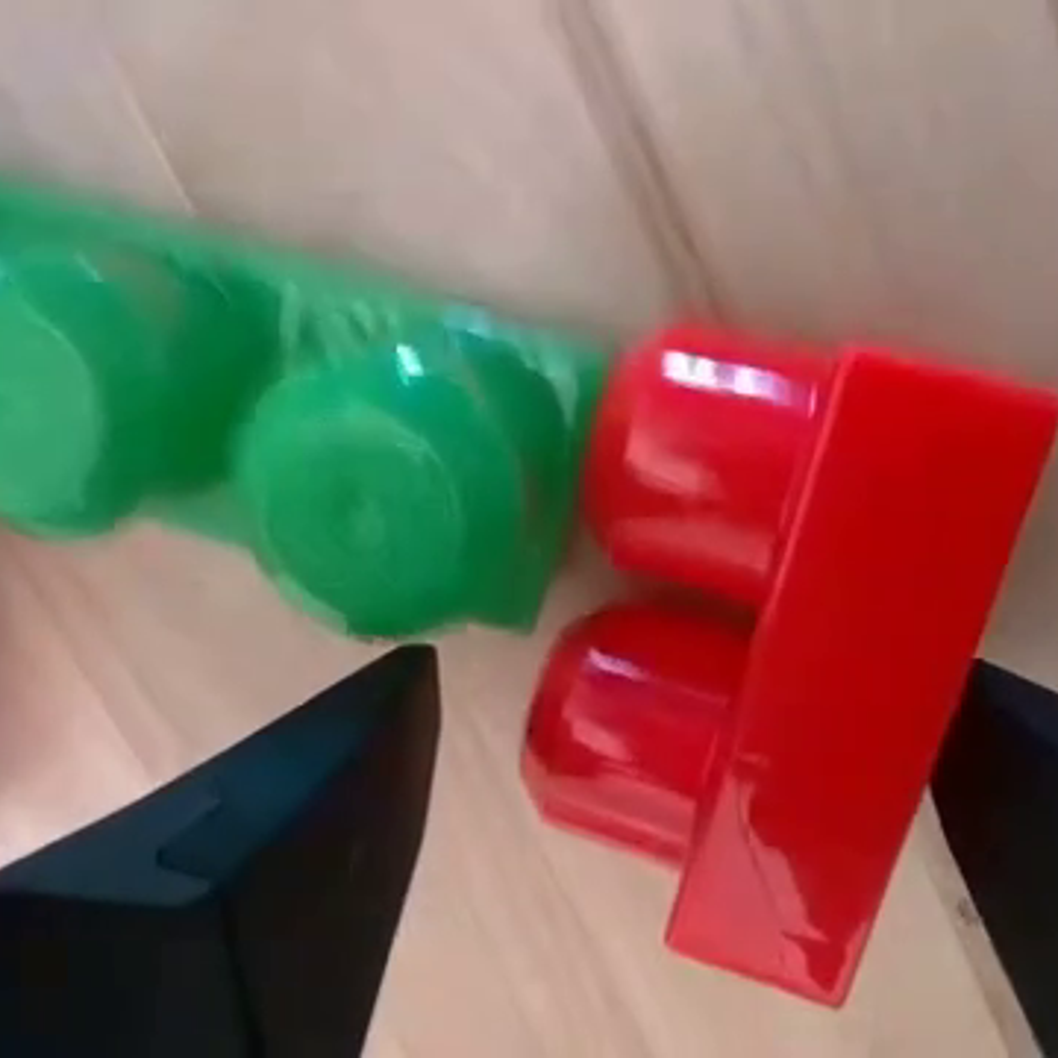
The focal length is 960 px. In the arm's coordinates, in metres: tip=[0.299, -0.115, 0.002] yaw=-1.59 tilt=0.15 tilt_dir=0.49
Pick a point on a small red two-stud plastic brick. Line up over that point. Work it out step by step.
Small red two-stud plastic brick: at (824, 662)
Spot straight below the gripper: (680, 704)
Offset right in the picture ≈ 0.012 m
Offset up in the picture ≈ 0.015 m
Picture right, in the arm's axes = (cos(yaw), sin(yaw)) = (cos(-1.59), sin(-1.59)) = (-0.019, -1.000)
Picture up, in the arm's axes = (-sin(yaw), cos(yaw)) = (1.000, -0.019)
Move = offset right · picture right + offset up · picture up = 0.012 · (-0.019, -1.000) + 0.015 · (1.000, -0.019) = (0.015, -0.012) m
New position = tip + move = (0.299, -0.115) + (0.015, -0.012) = (0.314, -0.127) m
Distance to move = √(0.015² + (-0.012)²) = 0.019 m
Lined up to begin with (within 0.02 m)? 0.019 < 0.02, so yes
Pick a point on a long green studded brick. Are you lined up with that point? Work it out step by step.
Long green studded brick: at (86, 371)
Spot straight below the gripper: (680, 704)
Offset right in the picture ≈ -0.051 m
Offset up in the picture ≈ 0.039 m
Picture right, in the arm's axes = (cos(yaw), sin(yaw)) = (cos(-1.59), sin(-1.59)) = (-0.019, -1.000)
Picture up, in the arm's axes = (-sin(yaw), cos(yaw)) = (1.000, -0.019)
Move = offset right · picture right + offset up · picture up = -0.051 · (-0.019, -1.000) + 0.039 · (1.000, -0.019) = (0.040, 0.050) m
New position = tip + move = (0.299, -0.115) + (0.040, 0.050) = (0.339, -0.065) m
Distance to move = √(0.040² + 0.050²) = 0.064 m
Lined up (within 0.02 m)? 0.064 ≥ 0.02, so no
